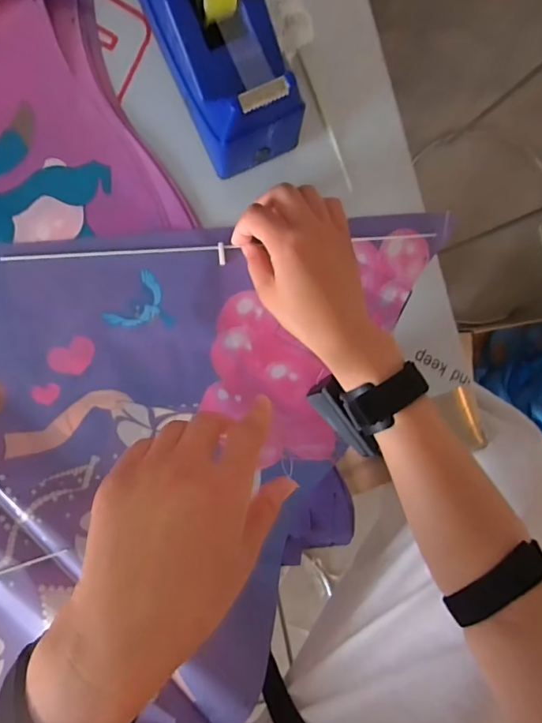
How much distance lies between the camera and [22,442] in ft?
1.260

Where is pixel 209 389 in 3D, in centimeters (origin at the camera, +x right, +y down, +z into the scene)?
(-5.3, 2.5, 40.1)

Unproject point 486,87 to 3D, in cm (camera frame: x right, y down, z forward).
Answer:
(37.7, -47.6, 84.9)

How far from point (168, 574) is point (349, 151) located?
36.8 cm

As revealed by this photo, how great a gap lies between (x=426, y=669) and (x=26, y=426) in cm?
39.4

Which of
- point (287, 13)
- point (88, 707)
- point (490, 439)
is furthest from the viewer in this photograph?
point (490, 439)

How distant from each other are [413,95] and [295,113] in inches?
25.64

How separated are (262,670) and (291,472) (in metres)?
0.179

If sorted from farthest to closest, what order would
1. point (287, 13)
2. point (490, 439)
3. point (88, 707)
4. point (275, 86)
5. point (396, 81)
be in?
point (396, 81) → point (490, 439) → point (287, 13) → point (275, 86) → point (88, 707)

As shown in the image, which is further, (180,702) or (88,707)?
(180,702)

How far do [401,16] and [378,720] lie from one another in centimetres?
104.7

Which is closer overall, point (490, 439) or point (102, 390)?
point (102, 390)

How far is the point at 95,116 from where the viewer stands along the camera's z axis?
387 mm

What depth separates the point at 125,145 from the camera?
38.9cm

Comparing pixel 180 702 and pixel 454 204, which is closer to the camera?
pixel 180 702

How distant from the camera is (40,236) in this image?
1.256 ft

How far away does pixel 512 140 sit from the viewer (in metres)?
0.888

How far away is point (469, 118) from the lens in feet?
2.780

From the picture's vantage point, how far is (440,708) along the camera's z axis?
370 mm

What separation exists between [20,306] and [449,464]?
347mm

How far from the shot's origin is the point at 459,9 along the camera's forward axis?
894 mm

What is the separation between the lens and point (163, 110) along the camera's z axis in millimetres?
392

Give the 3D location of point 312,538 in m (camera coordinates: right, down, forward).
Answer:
(0.038, 0.163, 0.419)
